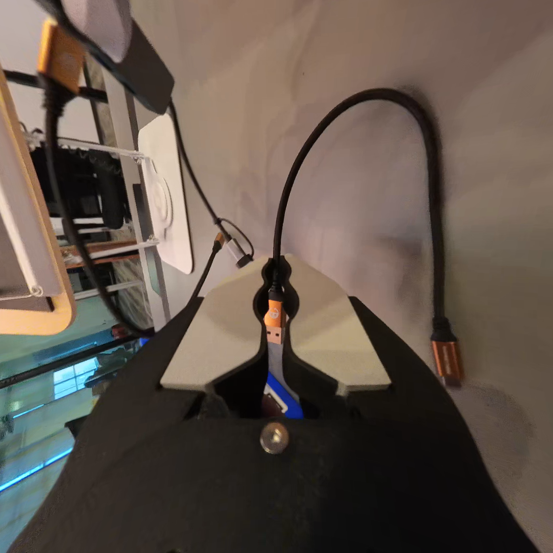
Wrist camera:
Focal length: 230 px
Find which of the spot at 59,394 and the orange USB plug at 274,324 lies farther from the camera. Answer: It would be the spot at 59,394.
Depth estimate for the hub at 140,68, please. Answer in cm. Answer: The hub at 140,68 sits about 12.8 cm away.
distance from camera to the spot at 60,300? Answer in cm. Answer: 30.0 cm.
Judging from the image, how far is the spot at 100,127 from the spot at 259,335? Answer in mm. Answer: Roughly 4890 mm.
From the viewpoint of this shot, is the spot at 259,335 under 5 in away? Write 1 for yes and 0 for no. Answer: 1
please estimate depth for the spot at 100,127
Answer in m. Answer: About 3.500 m.
